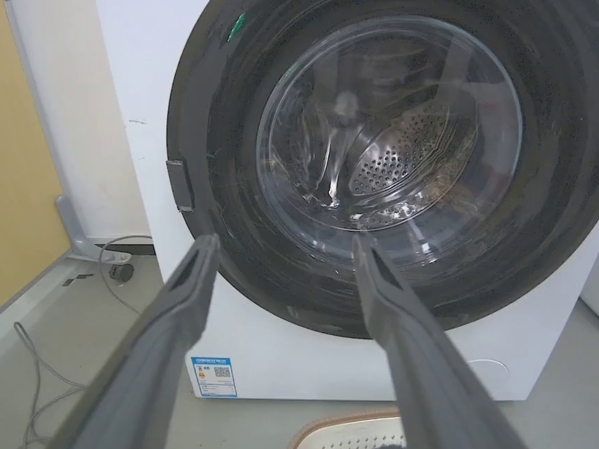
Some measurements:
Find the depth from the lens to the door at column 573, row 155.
35.2 centimeters.
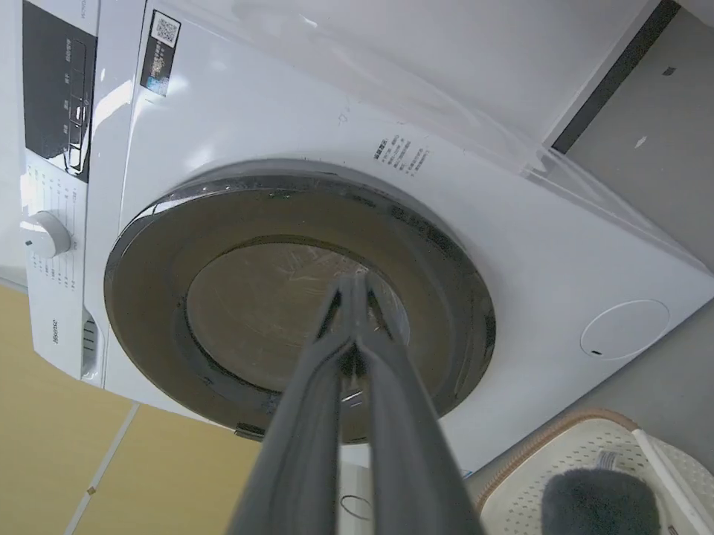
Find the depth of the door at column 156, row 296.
44.4 centimeters.
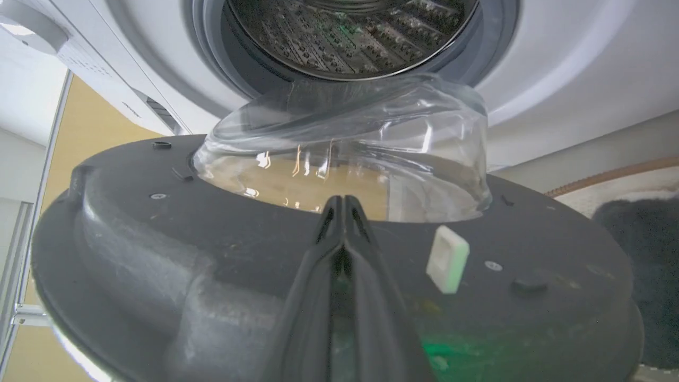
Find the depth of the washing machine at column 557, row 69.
28.0 centimeters.
